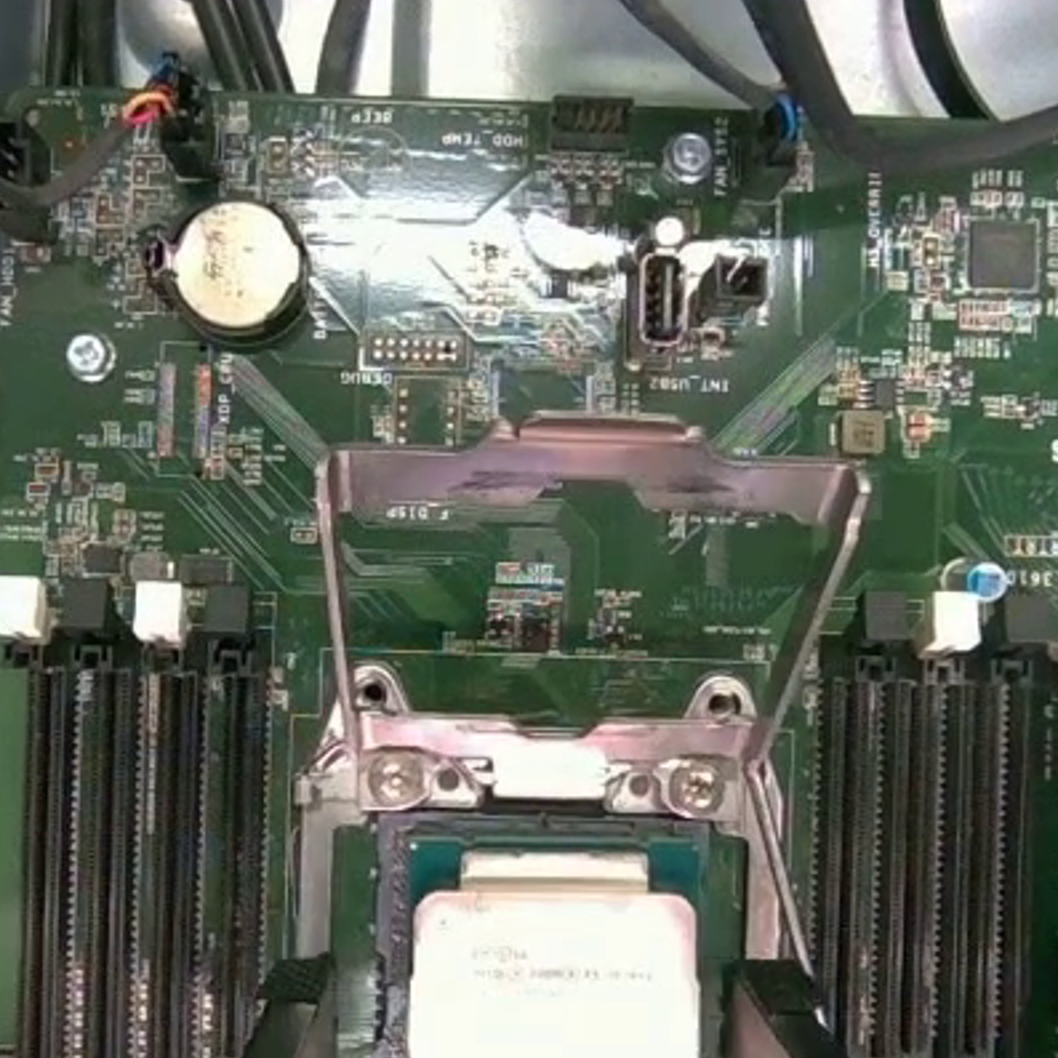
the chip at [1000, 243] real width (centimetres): 1
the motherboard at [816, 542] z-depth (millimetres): 170
